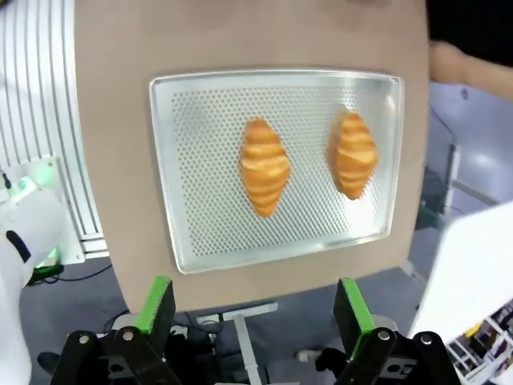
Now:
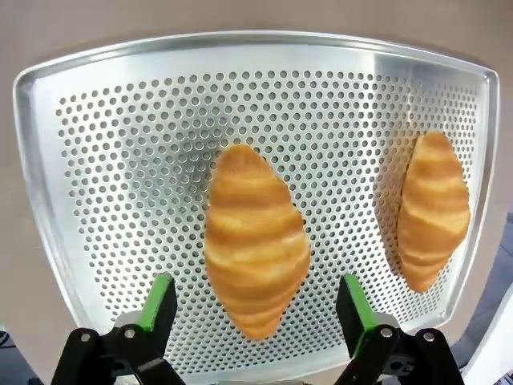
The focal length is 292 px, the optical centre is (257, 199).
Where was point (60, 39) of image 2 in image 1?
[173, 65]
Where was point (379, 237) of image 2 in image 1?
[327, 167]
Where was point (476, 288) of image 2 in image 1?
[406, 216]
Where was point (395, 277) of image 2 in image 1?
[339, 193]
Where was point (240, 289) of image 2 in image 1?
[259, 180]
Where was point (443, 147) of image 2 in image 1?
[357, 120]
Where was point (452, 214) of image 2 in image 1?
[361, 152]
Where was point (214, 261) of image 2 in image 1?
[248, 167]
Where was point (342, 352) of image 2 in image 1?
[313, 242]
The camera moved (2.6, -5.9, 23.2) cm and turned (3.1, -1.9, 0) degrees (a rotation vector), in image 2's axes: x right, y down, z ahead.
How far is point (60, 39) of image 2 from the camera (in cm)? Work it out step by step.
Match in image 1: (173, 65)
Lens distortion: too large to triangulate
Depth by eye ~ 13.8 cm
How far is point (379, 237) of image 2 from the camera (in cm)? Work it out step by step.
Match in image 1: (327, 167)
Lens distortion: too large to triangulate
Depth by eye ~ 23.2 cm
